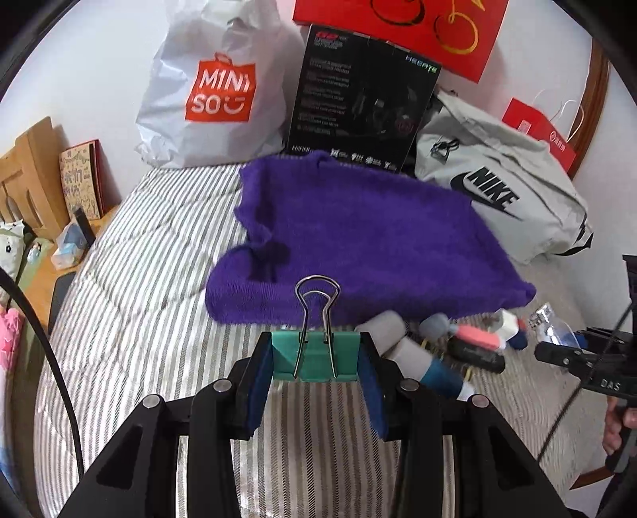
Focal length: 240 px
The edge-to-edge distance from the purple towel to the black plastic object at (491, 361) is 2 cm.
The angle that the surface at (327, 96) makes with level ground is 89 deg.
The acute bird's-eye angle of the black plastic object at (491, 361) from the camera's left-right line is 21 deg.
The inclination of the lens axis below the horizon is 46 deg.
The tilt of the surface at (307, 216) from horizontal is 2 deg.
